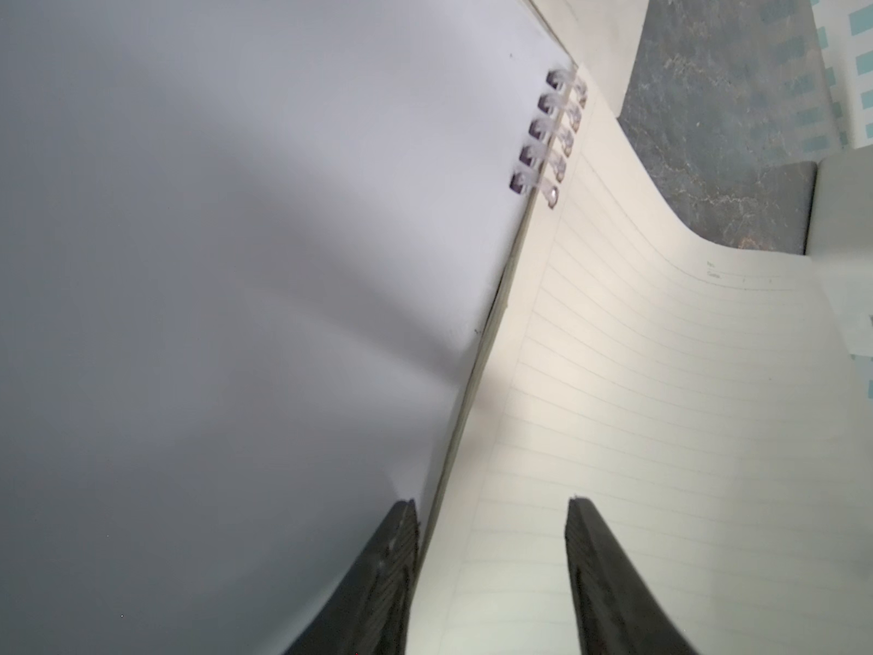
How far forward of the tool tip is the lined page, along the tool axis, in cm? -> 9.3 cm
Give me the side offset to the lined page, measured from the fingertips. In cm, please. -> 9.9 cm to the right
